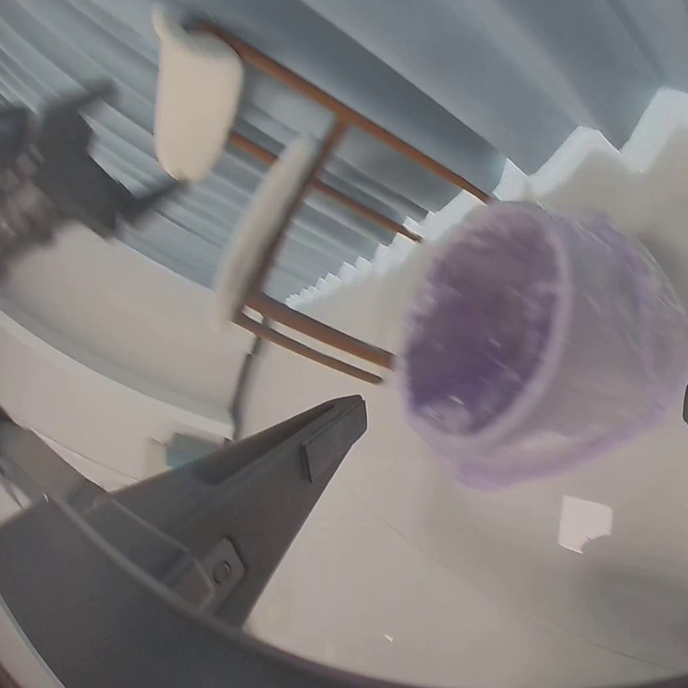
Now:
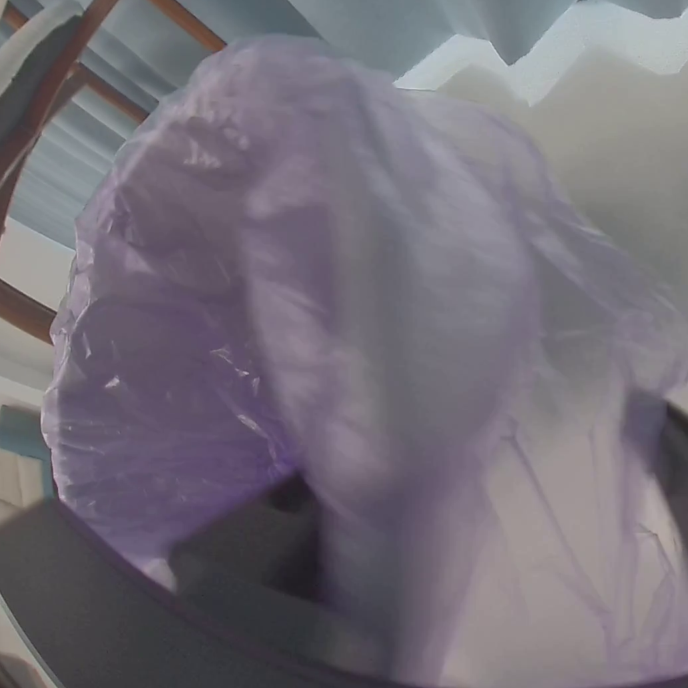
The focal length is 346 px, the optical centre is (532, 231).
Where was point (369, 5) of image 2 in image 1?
[520, 121]
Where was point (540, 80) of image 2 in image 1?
[644, 155]
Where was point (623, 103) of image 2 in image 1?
out of view
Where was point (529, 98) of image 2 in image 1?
[639, 167]
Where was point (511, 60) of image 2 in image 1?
[620, 146]
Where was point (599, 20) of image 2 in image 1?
[678, 101]
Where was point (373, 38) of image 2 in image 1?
[526, 141]
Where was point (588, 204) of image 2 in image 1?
[681, 235]
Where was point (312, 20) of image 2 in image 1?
[485, 137]
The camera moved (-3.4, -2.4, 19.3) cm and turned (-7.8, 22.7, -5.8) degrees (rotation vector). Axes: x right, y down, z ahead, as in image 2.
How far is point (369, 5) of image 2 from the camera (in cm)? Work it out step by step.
Match in image 1: (520, 121)
Lens distortion: too large to triangulate
Depth ≈ 35.7 cm
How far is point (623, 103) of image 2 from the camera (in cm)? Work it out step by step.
Match in image 1: out of view, so can't triangulate
Depth ≈ 34.0 cm
